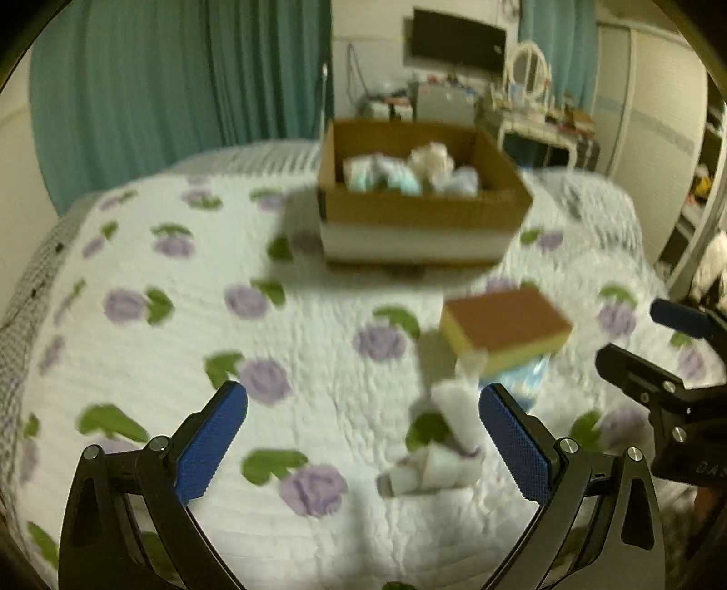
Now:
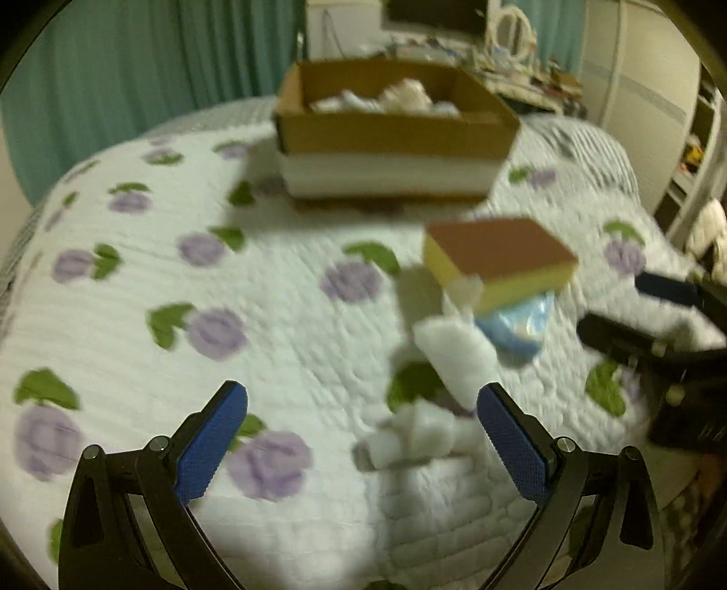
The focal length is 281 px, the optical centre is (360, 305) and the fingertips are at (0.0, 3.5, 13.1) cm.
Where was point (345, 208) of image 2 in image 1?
[374, 270]
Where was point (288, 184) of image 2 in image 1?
[325, 247]
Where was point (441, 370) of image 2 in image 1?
[451, 422]
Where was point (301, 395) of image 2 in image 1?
[337, 436]
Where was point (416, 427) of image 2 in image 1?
[429, 463]
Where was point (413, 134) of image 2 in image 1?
[436, 213]
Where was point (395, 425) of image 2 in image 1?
[411, 462]
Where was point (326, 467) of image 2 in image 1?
[356, 493]
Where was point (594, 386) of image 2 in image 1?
[576, 433]
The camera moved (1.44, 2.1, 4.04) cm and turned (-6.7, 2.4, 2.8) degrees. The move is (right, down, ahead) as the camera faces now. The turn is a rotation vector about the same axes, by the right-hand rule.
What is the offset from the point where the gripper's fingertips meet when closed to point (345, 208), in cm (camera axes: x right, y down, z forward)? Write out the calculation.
In image 1: (374, 270)
Lens distortion: too large to triangulate
Estimated depth ~ 27.2 cm
Right of the camera ~ -1.5 cm
Down from the camera ~ -9.8 cm
Offset = (right, down, depth) - fingertips = (-1.5, -9.8, 27.2) - (0.0, 3.5, 13.1) = (-1.5, -13.3, 14.1) cm
Is that point where the fingertips would close? no
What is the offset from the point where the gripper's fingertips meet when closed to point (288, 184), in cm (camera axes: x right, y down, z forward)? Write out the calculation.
In image 1: (325, 247)
Lens distortion: too large to triangulate
Estimated depth ~ 23.7 cm
Right of the camera ~ -6.7 cm
Down from the camera ~ -11.2 cm
Offset = (right, down, depth) - fingertips = (-6.7, -11.2, 23.7) - (0.0, 3.5, 13.1) = (-6.7, -14.7, 10.6) cm
Is that point where the fingertips would close? no
